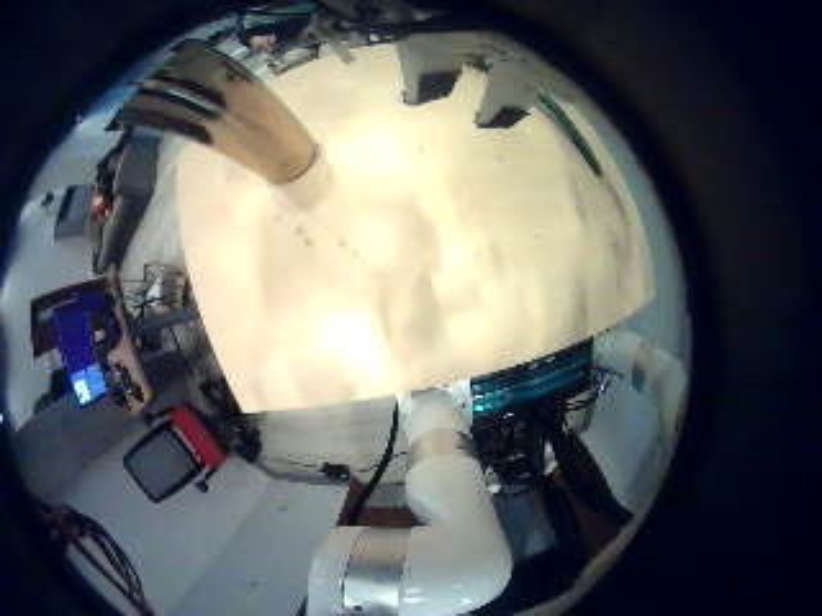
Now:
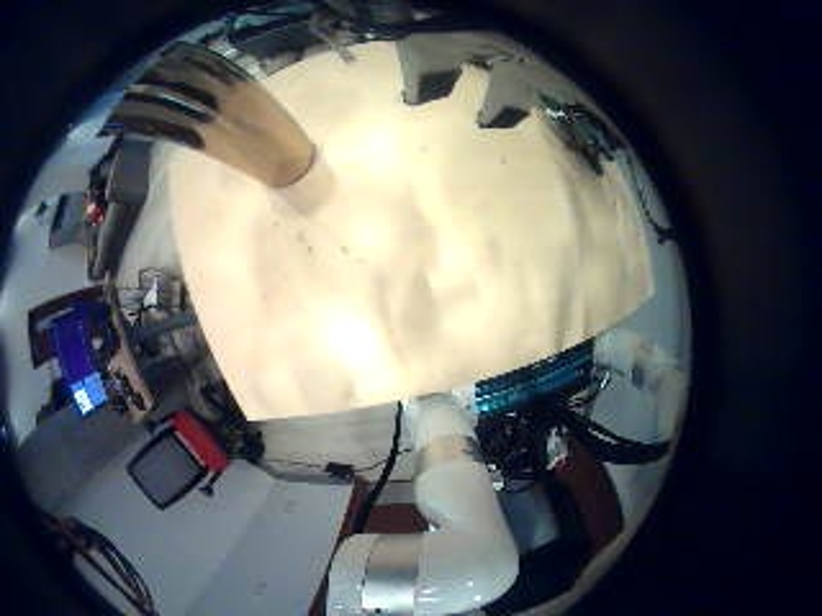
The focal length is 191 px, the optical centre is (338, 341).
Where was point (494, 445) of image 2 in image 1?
[490, 447]
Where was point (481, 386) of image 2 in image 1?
[477, 384]
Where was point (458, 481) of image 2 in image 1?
[450, 476]
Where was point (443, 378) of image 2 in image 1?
[439, 374]
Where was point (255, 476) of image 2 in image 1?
[251, 474]
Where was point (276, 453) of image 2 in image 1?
[273, 452]
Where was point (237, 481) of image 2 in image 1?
[233, 478]
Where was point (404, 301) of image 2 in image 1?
[401, 296]
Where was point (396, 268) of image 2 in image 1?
[394, 264]
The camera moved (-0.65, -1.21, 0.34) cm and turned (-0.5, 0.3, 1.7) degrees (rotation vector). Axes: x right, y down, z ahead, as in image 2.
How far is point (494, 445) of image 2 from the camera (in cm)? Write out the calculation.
In image 1: (490, 447)
Lens distortion: too large to triangulate
Depth by eye ≈ 32.0 cm
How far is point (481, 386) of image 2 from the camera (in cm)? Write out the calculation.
In image 1: (477, 384)
Lens distortion: too large to triangulate
Depth by eye ≈ 29.4 cm
